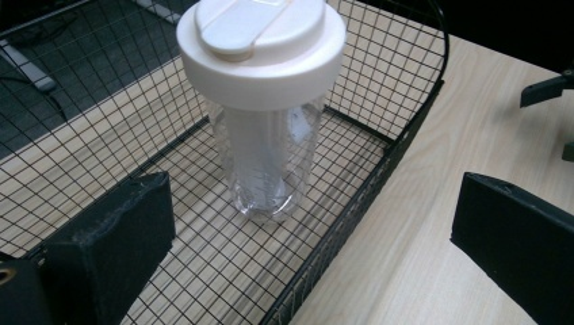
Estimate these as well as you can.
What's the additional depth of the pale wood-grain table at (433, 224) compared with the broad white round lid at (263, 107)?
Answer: Seen from the camera, the pale wood-grain table at (433, 224) lies further off than the broad white round lid at (263, 107) by about 14.6 centimeters.
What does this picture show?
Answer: A clear bottle with a white lid stands in a black wire mesh basket on a pale wood-grain table, with dark gripper fingers on either side.
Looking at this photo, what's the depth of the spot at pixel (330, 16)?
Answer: The camera depth at the spot at pixel (330, 16) is 14.8 centimeters.
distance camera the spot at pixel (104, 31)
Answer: The spot at pixel (104, 31) is at a depth of 152.8 centimeters.
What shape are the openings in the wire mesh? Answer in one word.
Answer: Square
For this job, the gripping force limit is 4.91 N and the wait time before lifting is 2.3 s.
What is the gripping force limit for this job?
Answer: The gripping force limit is 4.91 N.
